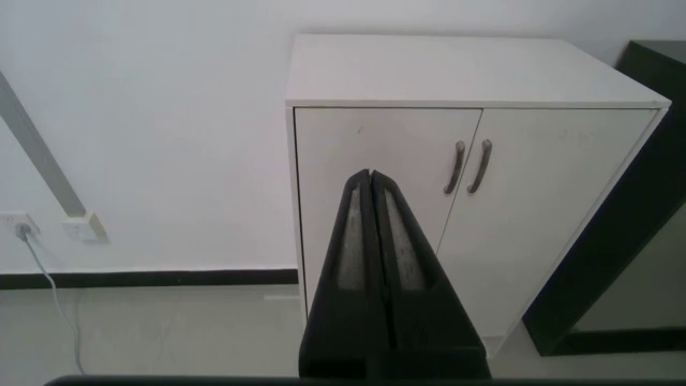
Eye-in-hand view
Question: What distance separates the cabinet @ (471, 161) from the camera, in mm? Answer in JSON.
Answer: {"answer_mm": 552}

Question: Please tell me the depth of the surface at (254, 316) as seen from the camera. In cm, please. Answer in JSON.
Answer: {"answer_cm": 112.2}

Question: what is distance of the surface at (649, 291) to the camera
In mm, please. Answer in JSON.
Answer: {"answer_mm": 894}

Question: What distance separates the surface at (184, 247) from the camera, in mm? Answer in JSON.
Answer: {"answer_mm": 1074}

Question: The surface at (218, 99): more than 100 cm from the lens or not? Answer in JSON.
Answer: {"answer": false}

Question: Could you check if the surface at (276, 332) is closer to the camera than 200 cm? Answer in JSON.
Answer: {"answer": true}

